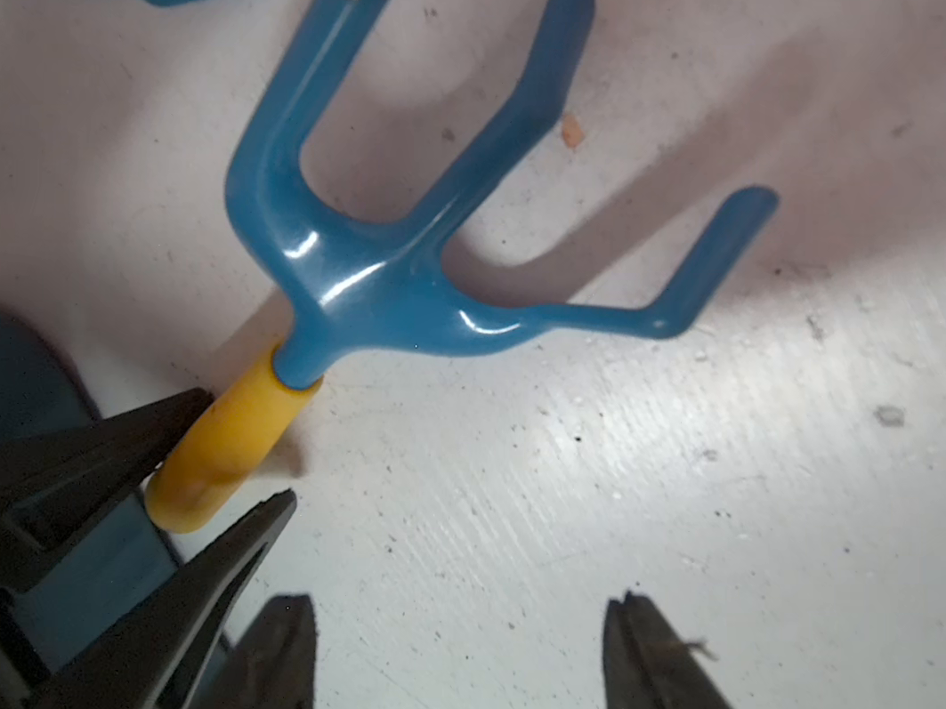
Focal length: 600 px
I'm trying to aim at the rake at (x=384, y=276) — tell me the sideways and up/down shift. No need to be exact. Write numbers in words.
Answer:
Left by two centimetres and up by three centimetres
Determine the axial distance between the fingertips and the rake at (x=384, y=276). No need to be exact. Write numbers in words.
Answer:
Five centimetres
